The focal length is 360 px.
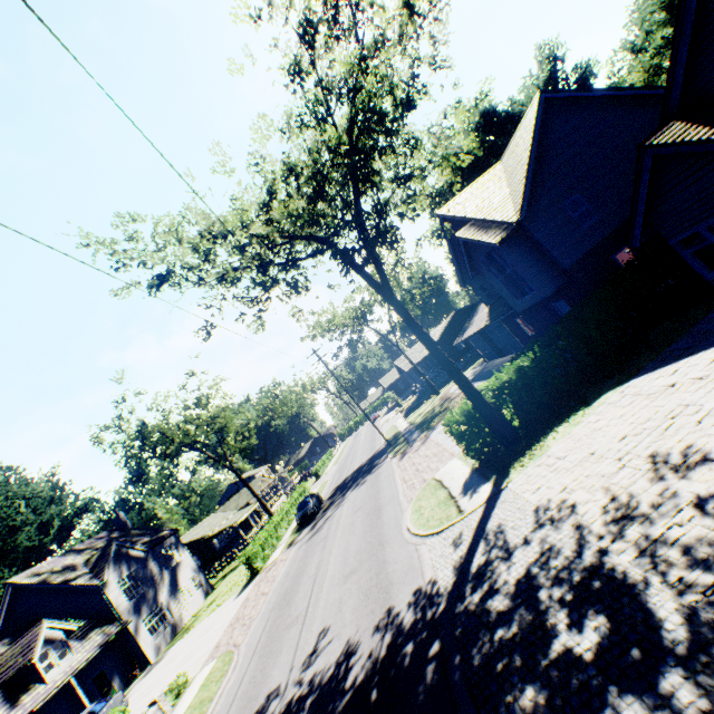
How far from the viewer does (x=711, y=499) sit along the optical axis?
18.9ft

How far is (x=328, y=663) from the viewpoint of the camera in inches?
375

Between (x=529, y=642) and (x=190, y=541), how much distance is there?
52.5m

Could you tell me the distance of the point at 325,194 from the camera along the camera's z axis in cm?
1800

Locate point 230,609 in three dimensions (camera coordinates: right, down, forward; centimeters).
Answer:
(-814, 1624, 2294)

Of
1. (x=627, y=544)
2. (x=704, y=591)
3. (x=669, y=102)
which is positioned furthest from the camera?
(x=669, y=102)

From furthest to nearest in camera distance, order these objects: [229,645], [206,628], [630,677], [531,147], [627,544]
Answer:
[206,628] > [531,147] > [229,645] > [627,544] > [630,677]

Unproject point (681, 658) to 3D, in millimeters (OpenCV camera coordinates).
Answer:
(3844, 3579, 4234)

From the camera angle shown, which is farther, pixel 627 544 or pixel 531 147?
pixel 531 147

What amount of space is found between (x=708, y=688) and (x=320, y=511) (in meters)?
29.3

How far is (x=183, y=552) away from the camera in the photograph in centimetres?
3569

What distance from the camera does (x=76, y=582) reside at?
86.0ft

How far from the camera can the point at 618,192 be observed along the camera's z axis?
18.0m

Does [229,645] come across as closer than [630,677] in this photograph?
No

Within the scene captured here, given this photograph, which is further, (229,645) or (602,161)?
(602,161)

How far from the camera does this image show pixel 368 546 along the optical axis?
15.0 m

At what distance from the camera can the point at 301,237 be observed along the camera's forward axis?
16.0 m

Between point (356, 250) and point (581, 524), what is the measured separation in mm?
9979

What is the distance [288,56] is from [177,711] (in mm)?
25165

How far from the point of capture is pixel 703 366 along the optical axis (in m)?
9.07

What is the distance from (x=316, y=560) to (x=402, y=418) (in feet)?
95.0

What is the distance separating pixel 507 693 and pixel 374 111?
12.6 m

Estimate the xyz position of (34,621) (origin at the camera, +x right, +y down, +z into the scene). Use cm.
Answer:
(-2351, 1929, 2598)
